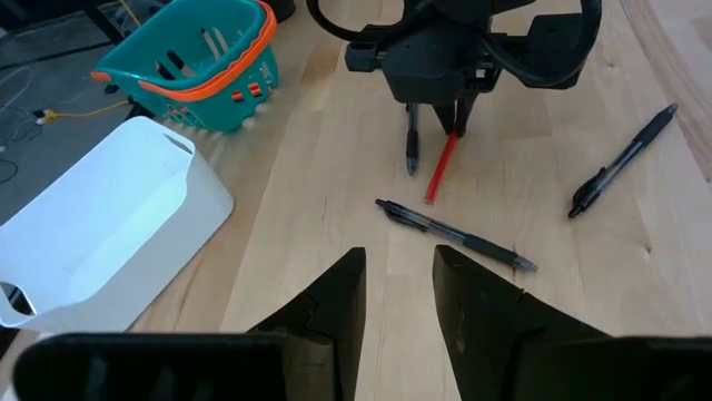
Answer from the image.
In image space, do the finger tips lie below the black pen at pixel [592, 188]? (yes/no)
yes
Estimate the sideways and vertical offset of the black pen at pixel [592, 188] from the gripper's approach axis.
17.0 centimeters right and 2.8 centimeters down
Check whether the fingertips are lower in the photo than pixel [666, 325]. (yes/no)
no
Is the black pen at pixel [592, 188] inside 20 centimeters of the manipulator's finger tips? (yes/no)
no
